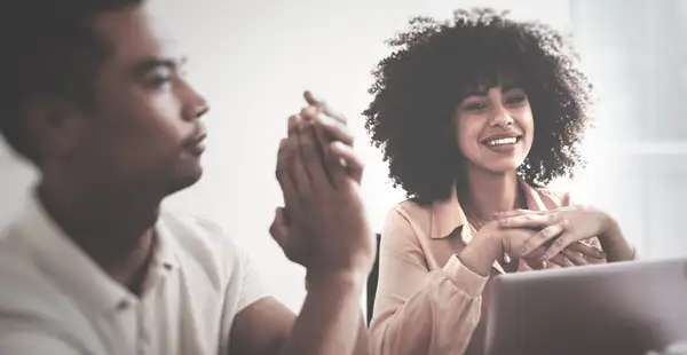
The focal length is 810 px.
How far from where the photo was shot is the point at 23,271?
1191 mm

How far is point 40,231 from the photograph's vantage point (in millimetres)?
1205

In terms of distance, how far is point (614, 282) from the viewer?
6.41 ft

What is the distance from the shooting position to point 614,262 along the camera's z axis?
196cm

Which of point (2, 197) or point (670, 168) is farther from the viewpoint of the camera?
point (670, 168)

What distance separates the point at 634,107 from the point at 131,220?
53.7 inches

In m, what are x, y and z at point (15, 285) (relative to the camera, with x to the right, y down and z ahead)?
(-0.48, 0.16, 1.18)

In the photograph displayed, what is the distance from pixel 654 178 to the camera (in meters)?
2.10

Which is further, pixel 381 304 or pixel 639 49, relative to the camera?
pixel 639 49

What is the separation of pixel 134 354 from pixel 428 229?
72cm

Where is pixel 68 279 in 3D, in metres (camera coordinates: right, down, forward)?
(-0.41, 0.15, 1.21)

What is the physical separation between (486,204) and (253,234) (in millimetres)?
616

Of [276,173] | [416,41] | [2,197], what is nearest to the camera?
[2,197]

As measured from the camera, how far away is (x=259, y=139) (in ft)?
4.82

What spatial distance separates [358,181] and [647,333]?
0.94 m

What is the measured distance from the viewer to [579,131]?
1.94 meters

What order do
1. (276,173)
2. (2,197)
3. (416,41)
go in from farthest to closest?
(416,41) → (276,173) → (2,197)

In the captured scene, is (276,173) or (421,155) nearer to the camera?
(276,173)

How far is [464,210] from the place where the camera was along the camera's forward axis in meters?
1.80

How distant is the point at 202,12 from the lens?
142cm

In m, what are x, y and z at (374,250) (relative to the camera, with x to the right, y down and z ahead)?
(0.06, 0.14, 1.58)

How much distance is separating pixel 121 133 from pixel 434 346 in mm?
845

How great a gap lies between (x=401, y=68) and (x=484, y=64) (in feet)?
0.75
